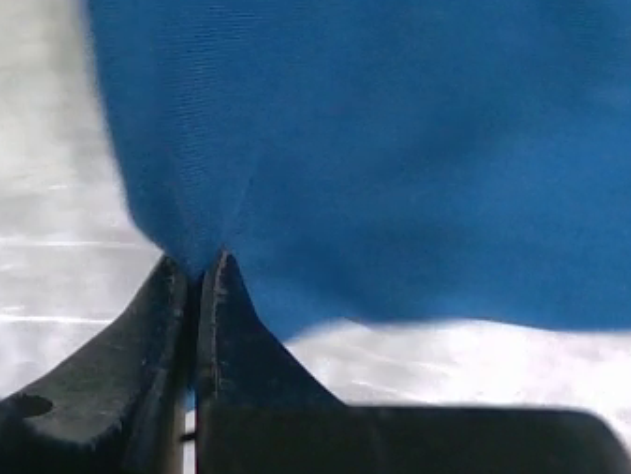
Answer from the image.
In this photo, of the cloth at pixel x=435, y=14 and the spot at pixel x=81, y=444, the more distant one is the cloth at pixel x=435, y=14.
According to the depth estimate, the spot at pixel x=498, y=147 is 17.8 cm from the camera.
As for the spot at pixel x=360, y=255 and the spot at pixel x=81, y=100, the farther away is the spot at pixel x=360, y=255.
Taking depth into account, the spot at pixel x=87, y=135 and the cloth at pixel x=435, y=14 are 8.4 cm apart.
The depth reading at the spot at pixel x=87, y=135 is 16.7 cm.
